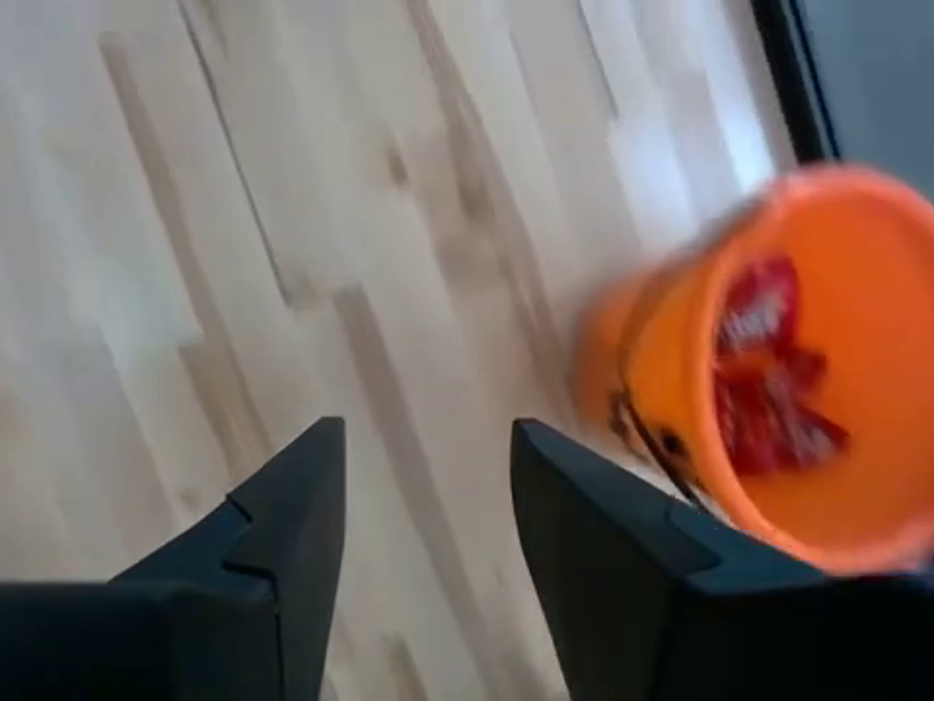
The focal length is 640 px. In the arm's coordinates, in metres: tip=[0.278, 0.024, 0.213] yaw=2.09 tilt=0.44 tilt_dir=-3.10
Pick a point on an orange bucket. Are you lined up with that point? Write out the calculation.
Orange bucket: pixel (899, 322)
Where the gripper would land: (313, 394)
Gap right in the picture ≈ 0.276 m
Gap up in the picture ≈ 0.037 m
Picture right, in the arm's axes = (cos(yaw), sin(yaw)) = (cos(2.09), sin(2.09)) = (-0.496, 0.868)
Picture up, in the arm's axes = (-sin(yaw), cos(yaw)) = (-0.868, -0.496)
Move = gap right × picture right + gap up × picture up = 0.276 × (-0.496, 0.868) + 0.037 × (-0.868, -0.496) = (-0.169, 0.221) m
Goal = tip + move = (0.278, 0.024) + (-0.169, 0.221) = (0.109, 0.245) m
Distance to move = √((-0.169)² + 0.221²) = 0.278 m
Lined up (within 0.02 m)? 0.278 ≥ 0.02, so no
